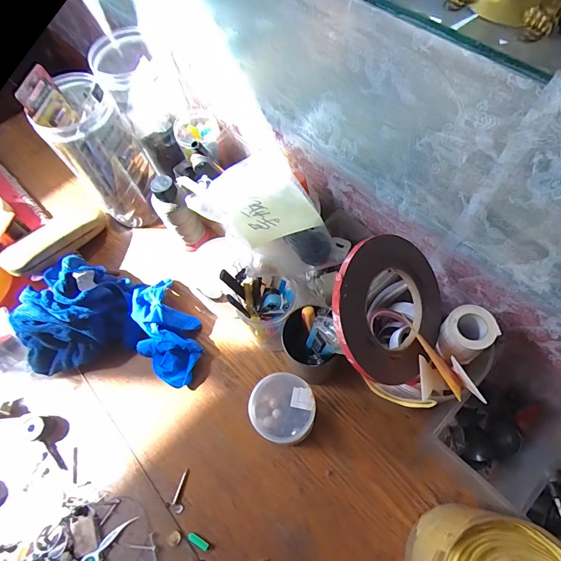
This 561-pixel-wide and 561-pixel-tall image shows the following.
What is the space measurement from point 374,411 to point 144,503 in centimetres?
29.4

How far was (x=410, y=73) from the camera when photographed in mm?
279

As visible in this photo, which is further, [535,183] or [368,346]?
[368,346]

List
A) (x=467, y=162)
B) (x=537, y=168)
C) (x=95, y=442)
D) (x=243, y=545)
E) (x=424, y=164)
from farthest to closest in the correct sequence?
(x=95, y=442) > (x=243, y=545) > (x=424, y=164) > (x=467, y=162) > (x=537, y=168)

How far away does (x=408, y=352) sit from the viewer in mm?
336

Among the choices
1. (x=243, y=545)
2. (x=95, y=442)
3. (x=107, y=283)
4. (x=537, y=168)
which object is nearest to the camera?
(x=537, y=168)

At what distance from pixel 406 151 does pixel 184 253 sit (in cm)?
35.6

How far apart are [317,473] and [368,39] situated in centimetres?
43.9

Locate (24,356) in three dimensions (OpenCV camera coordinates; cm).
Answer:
(-34.2, 10.2, 49.1)

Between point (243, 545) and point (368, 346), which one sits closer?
point (368, 346)

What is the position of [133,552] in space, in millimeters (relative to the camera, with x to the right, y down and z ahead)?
(-161, 300, 397)

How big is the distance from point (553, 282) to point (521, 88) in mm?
162

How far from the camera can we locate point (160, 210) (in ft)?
1.597

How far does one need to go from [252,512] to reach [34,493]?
0.270m

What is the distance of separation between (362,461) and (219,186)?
38.0 cm

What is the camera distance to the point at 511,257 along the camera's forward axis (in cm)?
31.3

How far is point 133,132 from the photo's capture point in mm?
542

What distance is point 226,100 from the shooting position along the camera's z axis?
0.549m

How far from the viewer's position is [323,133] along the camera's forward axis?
1.289ft

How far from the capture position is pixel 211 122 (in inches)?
21.71

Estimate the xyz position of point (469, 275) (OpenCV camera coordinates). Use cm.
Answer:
(19.5, -0.5, 36.6)

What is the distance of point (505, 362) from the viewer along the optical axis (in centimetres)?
41.3

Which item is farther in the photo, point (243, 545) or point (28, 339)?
point (28, 339)
